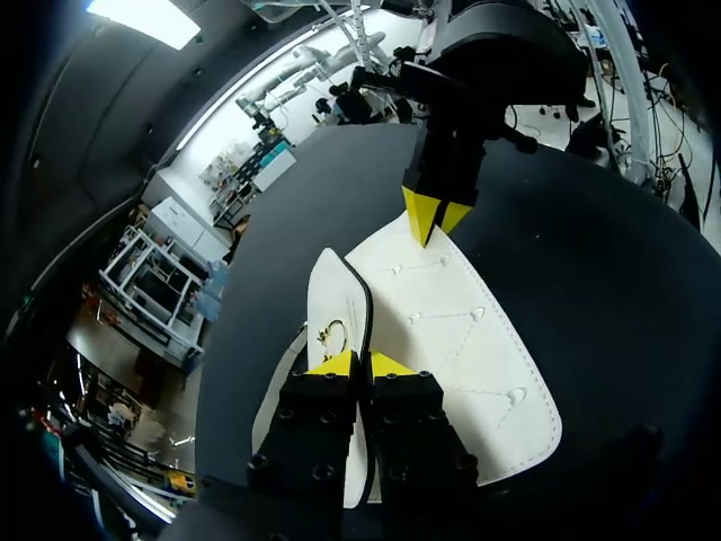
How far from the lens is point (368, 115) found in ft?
13.62

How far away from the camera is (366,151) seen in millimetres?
585

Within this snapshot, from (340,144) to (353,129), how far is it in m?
0.19

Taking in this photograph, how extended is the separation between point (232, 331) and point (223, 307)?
6.44 inches

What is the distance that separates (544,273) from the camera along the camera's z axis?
14.2cm

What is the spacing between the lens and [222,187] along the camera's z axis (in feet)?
16.58

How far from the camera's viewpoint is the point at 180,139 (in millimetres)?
3993

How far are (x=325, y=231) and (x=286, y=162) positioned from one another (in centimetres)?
129.8

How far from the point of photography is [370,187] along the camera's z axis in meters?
0.41

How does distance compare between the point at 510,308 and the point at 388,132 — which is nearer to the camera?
the point at 510,308

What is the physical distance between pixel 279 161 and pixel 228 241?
4353 millimetres

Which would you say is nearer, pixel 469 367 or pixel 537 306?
pixel 469 367

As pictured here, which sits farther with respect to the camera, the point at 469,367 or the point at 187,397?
the point at 187,397

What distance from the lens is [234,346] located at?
36.9cm

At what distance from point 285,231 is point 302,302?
0.30m

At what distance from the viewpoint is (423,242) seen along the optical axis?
171mm

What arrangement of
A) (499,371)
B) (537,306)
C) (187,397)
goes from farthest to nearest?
(187,397) > (537,306) > (499,371)

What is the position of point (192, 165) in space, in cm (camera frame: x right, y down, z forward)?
(-430.2, -264.6, 456.4)

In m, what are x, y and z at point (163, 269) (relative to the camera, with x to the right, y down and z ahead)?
(-3.572, 0.025, 3.259)

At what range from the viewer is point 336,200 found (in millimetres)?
480

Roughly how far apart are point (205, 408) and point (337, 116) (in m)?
5.32

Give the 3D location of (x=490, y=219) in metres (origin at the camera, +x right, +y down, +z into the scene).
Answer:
(0.128, -0.049, 0.207)

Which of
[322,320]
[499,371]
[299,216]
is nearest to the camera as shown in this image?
[499,371]
